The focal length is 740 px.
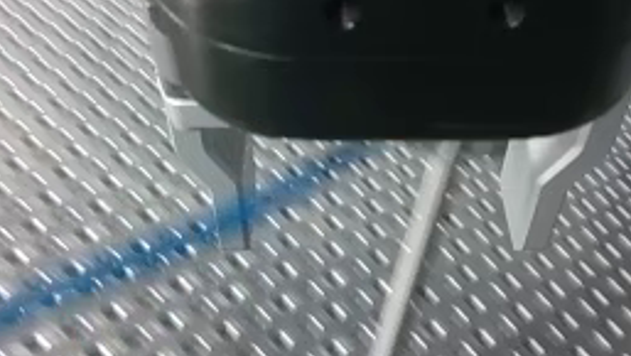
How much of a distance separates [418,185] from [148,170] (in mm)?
136

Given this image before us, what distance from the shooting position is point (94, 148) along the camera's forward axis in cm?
35.1

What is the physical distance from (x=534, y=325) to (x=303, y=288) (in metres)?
0.097

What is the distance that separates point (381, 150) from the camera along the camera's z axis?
407mm

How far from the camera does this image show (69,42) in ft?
1.441

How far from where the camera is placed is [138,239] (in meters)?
0.300

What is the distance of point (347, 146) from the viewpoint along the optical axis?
1.325 feet

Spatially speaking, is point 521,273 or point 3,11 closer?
point 521,273

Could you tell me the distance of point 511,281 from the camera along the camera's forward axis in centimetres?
33.2

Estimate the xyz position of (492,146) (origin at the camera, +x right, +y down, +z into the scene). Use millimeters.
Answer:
(104, -19, 439)

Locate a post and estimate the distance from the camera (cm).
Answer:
[403,286], 21.5 cm

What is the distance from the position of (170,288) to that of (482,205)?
177 mm

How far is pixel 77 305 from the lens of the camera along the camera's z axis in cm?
26.3

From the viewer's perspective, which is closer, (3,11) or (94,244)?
(94,244)

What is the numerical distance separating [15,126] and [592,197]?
0.301 meters

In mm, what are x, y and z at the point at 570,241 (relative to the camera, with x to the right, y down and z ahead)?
(127, 32, 369)

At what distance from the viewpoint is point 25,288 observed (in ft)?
0.869

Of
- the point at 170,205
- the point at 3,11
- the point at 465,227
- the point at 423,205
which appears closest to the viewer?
the point at 423,205
